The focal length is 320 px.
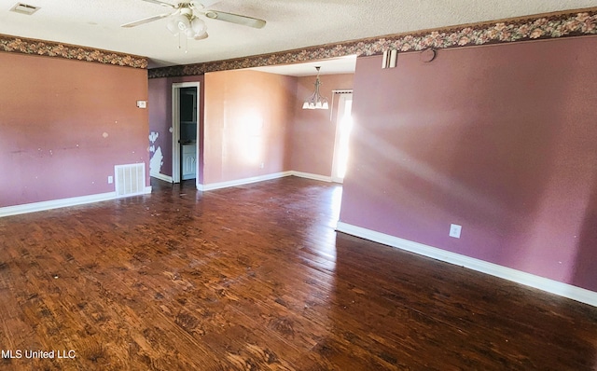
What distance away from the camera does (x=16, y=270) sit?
272 centimetres

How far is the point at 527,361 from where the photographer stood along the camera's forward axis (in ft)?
6.48

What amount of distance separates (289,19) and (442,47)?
1521 millimetres

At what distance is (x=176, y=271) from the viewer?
287cm

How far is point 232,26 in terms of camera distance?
3143 mm

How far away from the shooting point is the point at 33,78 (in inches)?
161

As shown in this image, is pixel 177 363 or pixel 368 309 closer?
pixel 177 363

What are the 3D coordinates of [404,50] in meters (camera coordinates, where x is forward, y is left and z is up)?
(3.36, -1.11, 1.41)

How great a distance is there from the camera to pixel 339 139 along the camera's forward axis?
23.2ft

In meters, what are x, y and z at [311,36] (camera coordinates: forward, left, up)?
(3.46, -0.14, 1.61)

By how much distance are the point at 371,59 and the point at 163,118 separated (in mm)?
4526

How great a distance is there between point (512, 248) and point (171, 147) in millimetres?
5777

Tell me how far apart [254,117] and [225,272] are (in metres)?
4.36

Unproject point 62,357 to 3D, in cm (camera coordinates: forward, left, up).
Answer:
(181, 133, -97)

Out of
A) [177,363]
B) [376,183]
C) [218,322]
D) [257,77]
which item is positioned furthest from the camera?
[257,77]

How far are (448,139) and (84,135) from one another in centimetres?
487

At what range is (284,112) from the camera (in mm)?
7328

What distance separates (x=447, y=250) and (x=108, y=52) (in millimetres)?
5265

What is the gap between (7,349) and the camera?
1.85 m

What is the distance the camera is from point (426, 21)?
2846 millimetres

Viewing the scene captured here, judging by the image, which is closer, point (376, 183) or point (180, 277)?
point (180, 277)

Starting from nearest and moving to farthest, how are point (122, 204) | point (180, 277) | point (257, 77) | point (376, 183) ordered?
point (180, 277) < point (376, 183) < point (122, 204) < point (257, 77)

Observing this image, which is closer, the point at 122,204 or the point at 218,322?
the point at 218,322
